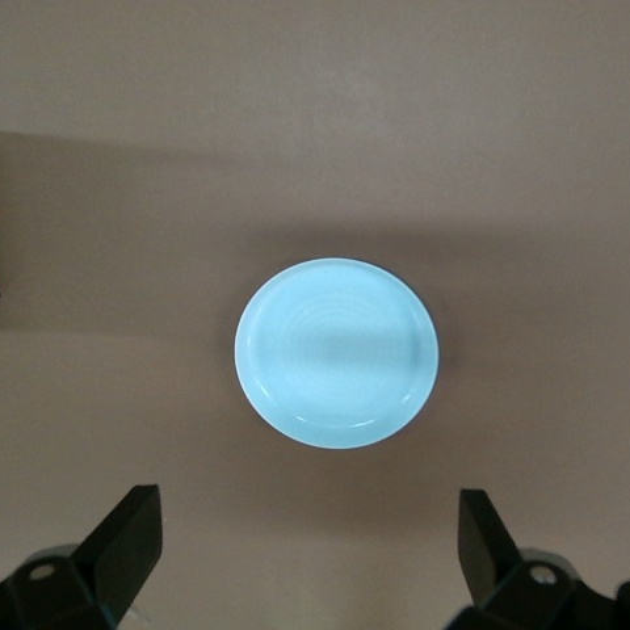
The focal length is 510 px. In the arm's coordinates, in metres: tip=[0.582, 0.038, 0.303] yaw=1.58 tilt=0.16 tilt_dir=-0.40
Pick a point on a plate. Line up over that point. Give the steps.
Plate: pixel (337, 344)
Spot straight below the gripper: (353, 295)
Error right in the image ≈ -0.015 m
Error up in the image ≈ -0.047 m
Image right, in the arm's axes = (cos(yaw), sin(yaw)) = (cos(1.58), sin(1.58)) = (-0.009, 1.000)
Image up, in the arm's axes = (-sin(yaw), cos(yaw)) = (-1.000, -0.009)
Move = error right · image right + error up · image up = -0.015 · (-0.009, 1.000) + (-0.047) · (-1.000, -0.009) = (0.047, -0.015) m
Target = tip + move = (0.582, 0.038) + (0.047, -0.015) = (0.629, 0.023) m
Distance to move = √(0.047² + (-0.015)²) = 0.049 m
Lined up before the move (within 0.02 m)? 0.049 ≥ 0.02, so no
